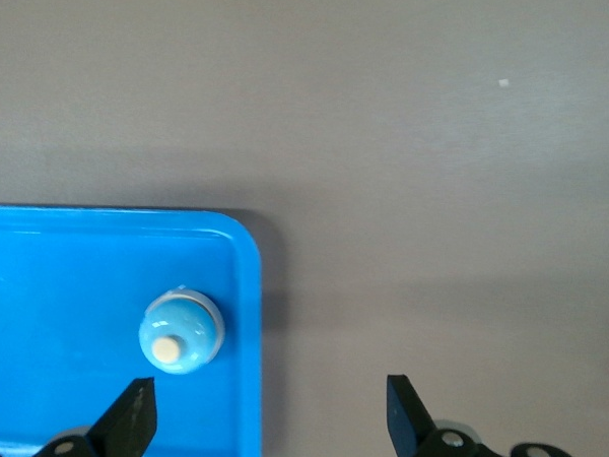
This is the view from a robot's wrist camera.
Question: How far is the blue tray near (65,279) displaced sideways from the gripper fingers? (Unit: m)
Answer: 0.180 m to the left

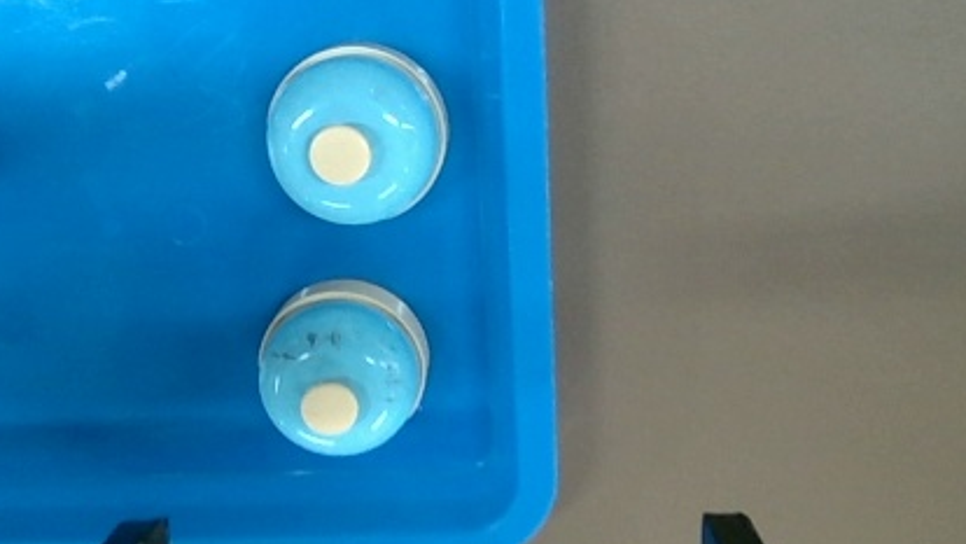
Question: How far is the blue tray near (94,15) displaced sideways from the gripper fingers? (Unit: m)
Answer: 0.132 m to the left

